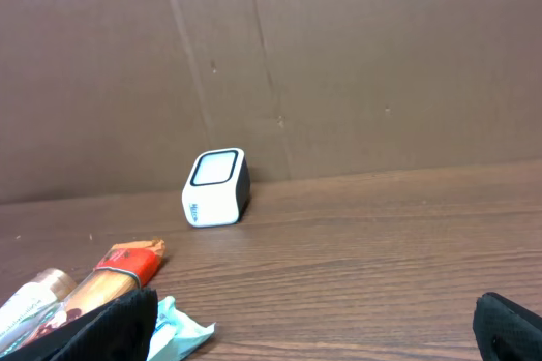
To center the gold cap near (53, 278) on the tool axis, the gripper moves 313 millimeters left and 194 millimeters down.
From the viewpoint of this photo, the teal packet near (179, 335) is 300 millimeters away.
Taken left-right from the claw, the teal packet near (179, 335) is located 123 millimeters left.
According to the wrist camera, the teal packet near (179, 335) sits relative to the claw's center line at 177 millimeters down.
